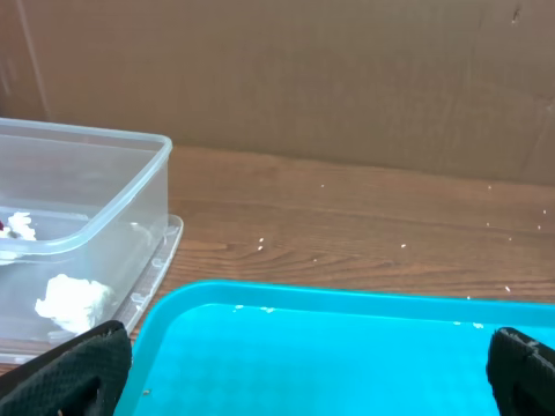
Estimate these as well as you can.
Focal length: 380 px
left-right and up-down from the tool axis to the teal tray at column 265, row 350 (centimeters; use signs: + is right and down):
[-3.4, +15.0]
jaw tip to the white tissue at column 72, row 305 distance (centimeters):
22.2
jaw tips to the teal tray at column 265, row 350 forward along the gripper's pointing direction (centimeters):
13.8
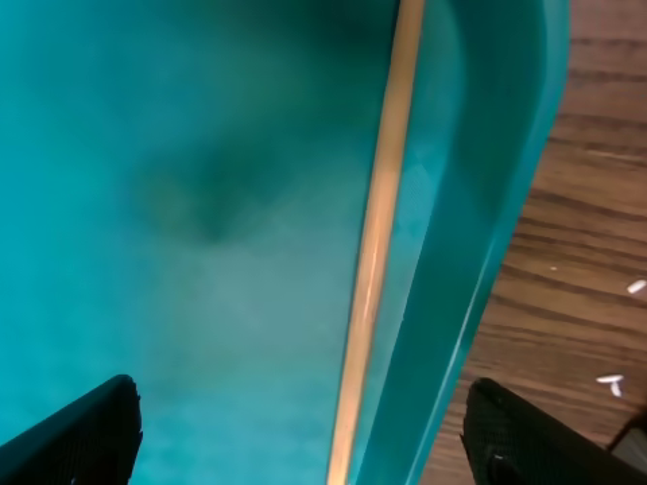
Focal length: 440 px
left-right and up-down from the tool axis to the teal tray at column 123, row 140 (centimeters; count right and down as positive):
[-4.4, -4.9]
jaw tips to the teal tray at column 123, row 140 forward along the gripper's pointing direction (centimeters):
3.5
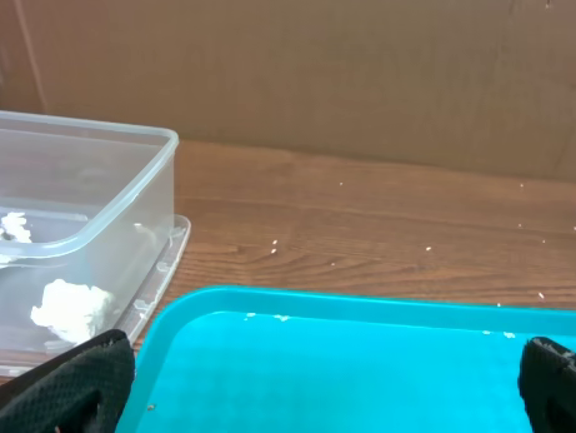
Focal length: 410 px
left-right and up-down from the tool axis to the teal tray at column 279, row 362 (centimeters; count right and down as positive):
[-3.5, +15.0]
jaw tips to the white tissue at column 70, row 313 forward along the gripper's pointing direction (centimeters):
12.4
